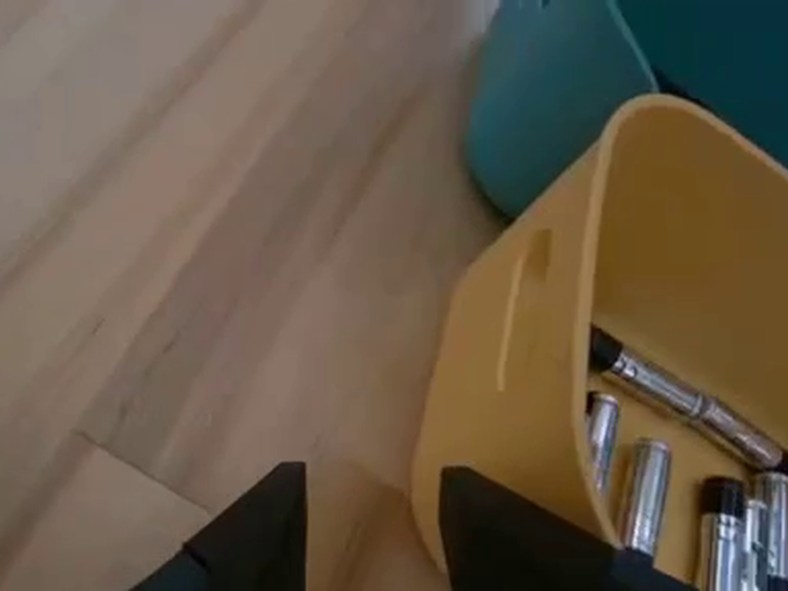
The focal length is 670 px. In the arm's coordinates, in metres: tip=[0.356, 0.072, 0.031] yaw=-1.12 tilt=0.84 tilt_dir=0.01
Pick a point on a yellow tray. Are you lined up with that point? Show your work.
Yellow tray: at (522, 360)
Where the gripper would land, going straight down: (292, 523)
Offset right in the picture ≈ 0.020 m
Offset up in the picture ≈ 0.021 m
Picture right, in the arm's axes = (cos(yaw), sin(yaw)) = (cos(-1.12), sin(-1.12)) = (0.436, -0.900)
Picture up, in the arm's axes = (-sin(yaw), cos(yaw)) = (0.900, 0.436)
Move = offset right × picture right + offset up × picture up = 0.020 × (0.436, -0.900) + 0.021 × (0.900, 0.436) = (0.028, -0.009) m
New position = tip + move = (0.356, 0.072) + (0.028, -0.009) = (0.384, 0.063) m
Length of the move = √(0.028² + (-0.009)²) = 0.029 m
Lined up (within 0.02 m)? 0.029 ≥ 0.02, so no
